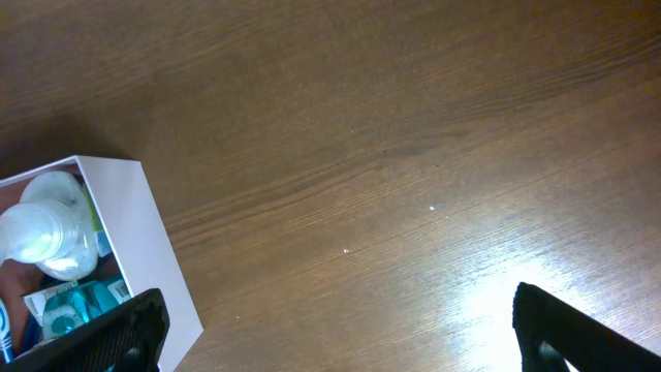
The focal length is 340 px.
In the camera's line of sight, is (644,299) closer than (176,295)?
No

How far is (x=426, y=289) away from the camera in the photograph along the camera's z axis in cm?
35.9

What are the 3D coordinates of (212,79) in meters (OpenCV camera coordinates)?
(-0.119, -0.109, 0.346)

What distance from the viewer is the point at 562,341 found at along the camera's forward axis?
0.074 m

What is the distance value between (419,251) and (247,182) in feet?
0.645

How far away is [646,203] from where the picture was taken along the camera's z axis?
1.194ft

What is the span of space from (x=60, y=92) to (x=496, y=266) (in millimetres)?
493

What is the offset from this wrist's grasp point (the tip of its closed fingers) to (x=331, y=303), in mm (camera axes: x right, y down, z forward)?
(4, 91, 261)

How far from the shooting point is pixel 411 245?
357 mm

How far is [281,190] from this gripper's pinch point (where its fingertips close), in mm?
262

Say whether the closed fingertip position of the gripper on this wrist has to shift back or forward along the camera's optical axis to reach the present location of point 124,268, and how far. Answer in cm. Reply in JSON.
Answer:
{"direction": "forward", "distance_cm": 16.4}

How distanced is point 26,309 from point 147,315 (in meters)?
0.382

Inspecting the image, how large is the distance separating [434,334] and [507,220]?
14.6cm

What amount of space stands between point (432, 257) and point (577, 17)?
0.303 m

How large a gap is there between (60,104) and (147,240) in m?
0.176

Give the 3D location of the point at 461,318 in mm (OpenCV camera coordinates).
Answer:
(145, 145, 361)

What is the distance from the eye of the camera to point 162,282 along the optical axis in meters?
0.306

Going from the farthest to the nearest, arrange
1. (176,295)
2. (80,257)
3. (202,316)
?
(202,316) > (176,295) > (80,257)

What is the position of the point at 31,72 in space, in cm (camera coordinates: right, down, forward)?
(-30.3, -11.5, 34.0)

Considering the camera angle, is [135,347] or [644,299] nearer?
[135,347]

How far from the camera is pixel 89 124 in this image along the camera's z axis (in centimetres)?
34.3

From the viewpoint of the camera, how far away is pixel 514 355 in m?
0.364

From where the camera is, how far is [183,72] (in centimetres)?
34.5

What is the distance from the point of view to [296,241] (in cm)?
35.3

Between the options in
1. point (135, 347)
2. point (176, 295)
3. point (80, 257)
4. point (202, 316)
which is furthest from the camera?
point (202, 316)

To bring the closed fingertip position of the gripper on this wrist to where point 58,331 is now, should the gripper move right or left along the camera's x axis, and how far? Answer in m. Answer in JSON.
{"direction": "left", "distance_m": 0.188}

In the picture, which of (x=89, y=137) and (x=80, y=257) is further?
(x=89, y=137)
